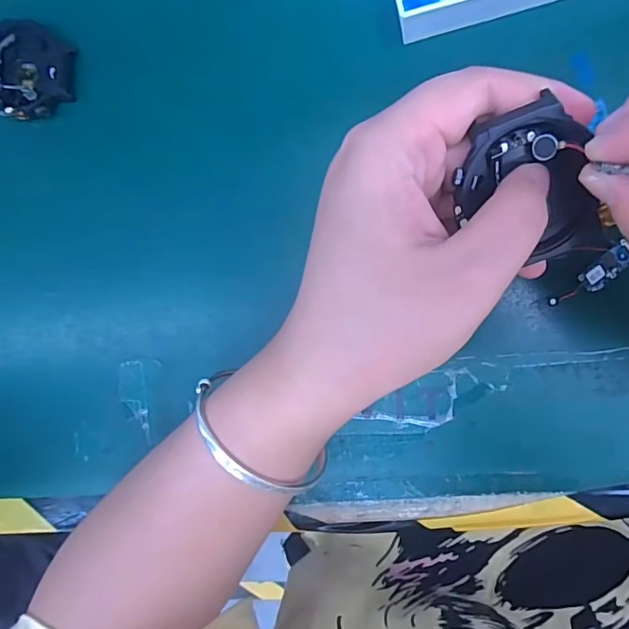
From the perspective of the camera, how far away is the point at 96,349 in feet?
0.962

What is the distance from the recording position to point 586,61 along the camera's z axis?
0.237 metres

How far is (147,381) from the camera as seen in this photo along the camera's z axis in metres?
0.289

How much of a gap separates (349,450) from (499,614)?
0.375 ft

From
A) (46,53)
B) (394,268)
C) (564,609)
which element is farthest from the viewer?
(46,53)

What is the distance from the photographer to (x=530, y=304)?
0.790 ft

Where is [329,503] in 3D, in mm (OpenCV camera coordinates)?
(9, 103, 268)

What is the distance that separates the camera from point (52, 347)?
0.990 ft

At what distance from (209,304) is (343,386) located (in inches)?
5.58

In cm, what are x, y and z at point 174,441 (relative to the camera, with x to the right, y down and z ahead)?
(-5.9, 5.5, 22.0)

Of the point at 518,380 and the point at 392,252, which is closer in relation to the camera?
the point at 392,252

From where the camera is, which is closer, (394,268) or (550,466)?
(394,268)

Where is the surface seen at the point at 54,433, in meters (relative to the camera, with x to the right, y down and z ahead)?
(-0.147, 0.069, 0.301)

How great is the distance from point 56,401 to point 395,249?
240 mm

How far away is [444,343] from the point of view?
152mm

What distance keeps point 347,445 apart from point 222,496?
0.257ft

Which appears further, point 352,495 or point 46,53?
point 46,53

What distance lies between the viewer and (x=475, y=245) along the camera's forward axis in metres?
0.143

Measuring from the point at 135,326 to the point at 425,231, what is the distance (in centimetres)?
19.4

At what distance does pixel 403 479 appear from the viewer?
25.9 cm

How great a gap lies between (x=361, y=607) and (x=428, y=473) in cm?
7.9

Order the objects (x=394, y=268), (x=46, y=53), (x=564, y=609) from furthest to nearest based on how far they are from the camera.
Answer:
1. (x=46, y=53)
2. (x=564, y=609)
3. (x=394, y=268)

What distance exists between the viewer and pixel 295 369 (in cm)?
16.8
